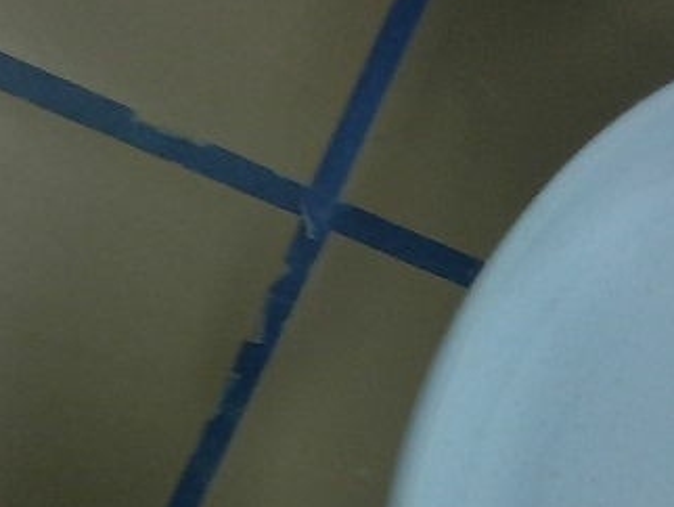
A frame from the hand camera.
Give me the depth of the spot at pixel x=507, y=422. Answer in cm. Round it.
19
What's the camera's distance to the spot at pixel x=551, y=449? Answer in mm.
191
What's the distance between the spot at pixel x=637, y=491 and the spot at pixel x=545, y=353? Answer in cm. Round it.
4
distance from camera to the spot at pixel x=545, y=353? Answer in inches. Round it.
7
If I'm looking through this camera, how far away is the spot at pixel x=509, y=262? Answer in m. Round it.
0.18
